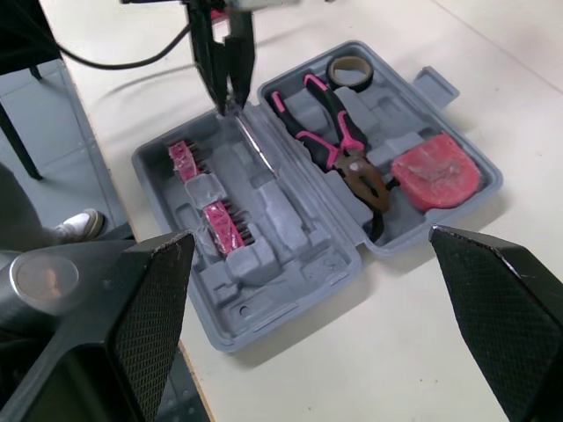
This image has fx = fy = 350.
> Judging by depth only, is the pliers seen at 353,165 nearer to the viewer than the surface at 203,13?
no
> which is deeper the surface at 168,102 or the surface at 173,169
surface at 168,102
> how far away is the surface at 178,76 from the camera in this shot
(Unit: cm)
37.8
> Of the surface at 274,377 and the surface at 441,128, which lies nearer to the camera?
surface at 274,377
